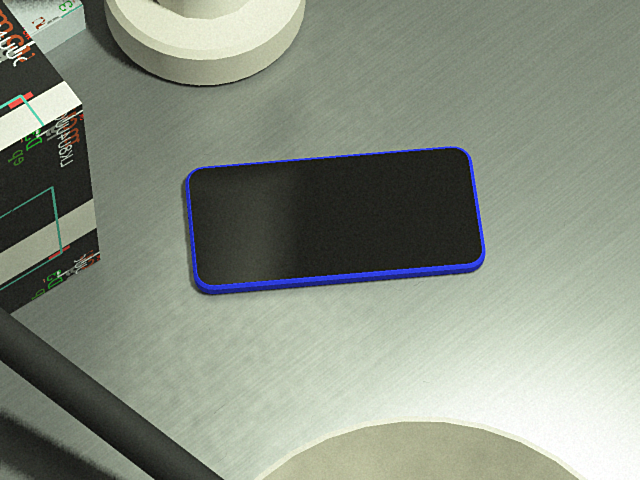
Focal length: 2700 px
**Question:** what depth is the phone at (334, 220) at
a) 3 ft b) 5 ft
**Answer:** b)

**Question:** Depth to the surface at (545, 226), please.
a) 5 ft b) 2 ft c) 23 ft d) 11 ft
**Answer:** a)

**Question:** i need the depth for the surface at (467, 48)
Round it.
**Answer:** 5 ft

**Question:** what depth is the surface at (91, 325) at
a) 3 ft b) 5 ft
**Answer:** b)

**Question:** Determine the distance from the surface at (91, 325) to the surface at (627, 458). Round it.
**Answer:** 1 ft

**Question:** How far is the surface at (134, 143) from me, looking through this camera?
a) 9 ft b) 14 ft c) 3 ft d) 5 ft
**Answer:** d)

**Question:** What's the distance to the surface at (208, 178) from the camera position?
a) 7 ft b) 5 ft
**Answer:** b)

